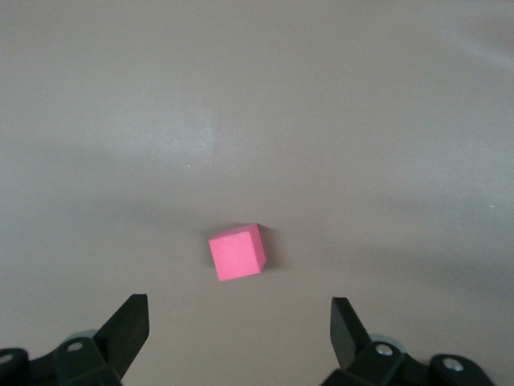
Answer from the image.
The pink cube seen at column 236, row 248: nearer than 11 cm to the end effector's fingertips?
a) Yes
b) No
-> b) No
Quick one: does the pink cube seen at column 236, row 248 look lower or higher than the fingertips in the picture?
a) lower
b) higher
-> b) higher
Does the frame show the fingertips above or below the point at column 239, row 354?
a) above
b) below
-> a) above
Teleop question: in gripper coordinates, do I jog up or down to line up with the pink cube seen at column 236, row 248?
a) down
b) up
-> a) down
